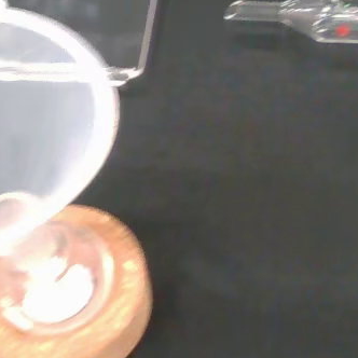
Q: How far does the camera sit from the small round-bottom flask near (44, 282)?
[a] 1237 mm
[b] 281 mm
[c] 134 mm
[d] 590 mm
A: [b] 281 mm
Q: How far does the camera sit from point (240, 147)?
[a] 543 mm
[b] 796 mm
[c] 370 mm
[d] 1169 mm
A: [c] 370 mm
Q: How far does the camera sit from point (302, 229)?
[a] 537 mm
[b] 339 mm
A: [b] 339 mm
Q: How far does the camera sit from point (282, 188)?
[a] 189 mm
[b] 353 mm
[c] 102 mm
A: [b] 353 mm
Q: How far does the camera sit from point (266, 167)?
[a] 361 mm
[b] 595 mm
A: [a] 361 mm
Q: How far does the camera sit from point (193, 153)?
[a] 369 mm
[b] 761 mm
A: [a] 369 mm
